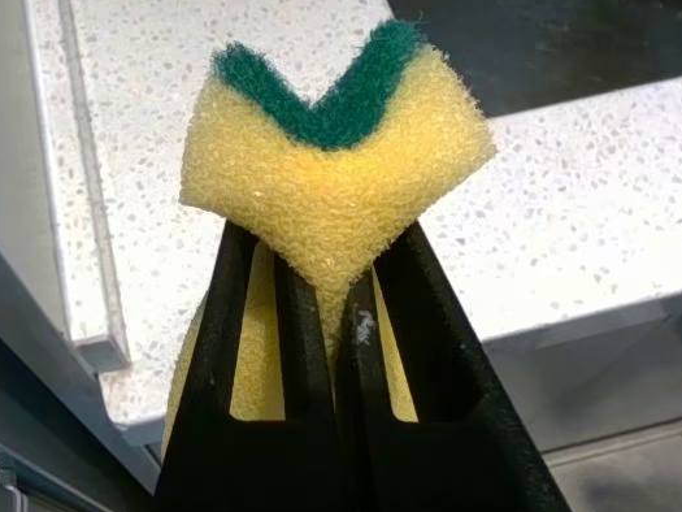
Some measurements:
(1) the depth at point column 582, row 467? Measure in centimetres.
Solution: Its depth is about 124.0 centimetres.
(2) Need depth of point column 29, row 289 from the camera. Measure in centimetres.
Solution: Roughly 24.2 centimetres from the viewpoint.
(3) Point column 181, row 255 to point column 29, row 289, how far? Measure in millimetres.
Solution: They're about 122 millimetres apart.
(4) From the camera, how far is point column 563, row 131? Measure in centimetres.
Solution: Its depth is about 39.7 centimetres.
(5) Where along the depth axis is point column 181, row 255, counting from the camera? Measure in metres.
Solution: The depth is 0.361 metres.
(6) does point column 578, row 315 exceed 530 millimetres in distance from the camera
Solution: no
